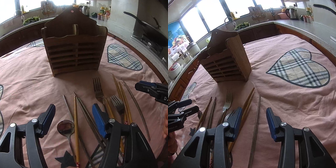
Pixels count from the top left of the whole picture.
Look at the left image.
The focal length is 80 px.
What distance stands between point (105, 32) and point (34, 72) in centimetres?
23.5

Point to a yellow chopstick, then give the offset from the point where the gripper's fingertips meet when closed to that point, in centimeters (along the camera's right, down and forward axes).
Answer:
(76, 124), offset (0.5, 4.5, 1.6)

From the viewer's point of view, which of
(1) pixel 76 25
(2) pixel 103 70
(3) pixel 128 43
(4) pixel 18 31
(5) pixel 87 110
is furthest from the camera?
(4) pixel 18 31

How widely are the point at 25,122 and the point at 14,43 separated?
1.250m

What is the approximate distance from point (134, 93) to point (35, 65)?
0.338 meters

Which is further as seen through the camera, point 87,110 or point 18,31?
point 18,31

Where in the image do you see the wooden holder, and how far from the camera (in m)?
(75, 51), 0.177 m

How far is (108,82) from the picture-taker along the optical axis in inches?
8.89

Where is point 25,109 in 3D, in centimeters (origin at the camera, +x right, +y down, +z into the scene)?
(-13.7, 6.0, 14.5)

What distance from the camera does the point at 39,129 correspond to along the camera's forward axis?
0.059 metres

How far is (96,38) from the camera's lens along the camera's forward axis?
0.162 m

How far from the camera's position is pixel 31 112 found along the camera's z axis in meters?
0.144

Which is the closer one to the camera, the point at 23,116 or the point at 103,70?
the point at 23,116

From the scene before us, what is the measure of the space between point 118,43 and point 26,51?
1.671 feet

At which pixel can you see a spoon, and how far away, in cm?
(65, 127), 13.8 cm

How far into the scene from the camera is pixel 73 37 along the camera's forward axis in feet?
0.477

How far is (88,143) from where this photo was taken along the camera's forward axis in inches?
4.94

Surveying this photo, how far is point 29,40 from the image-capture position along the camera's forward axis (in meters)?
0.858

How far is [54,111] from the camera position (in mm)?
100

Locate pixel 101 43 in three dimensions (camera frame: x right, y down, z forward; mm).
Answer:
(46, -100, 176)
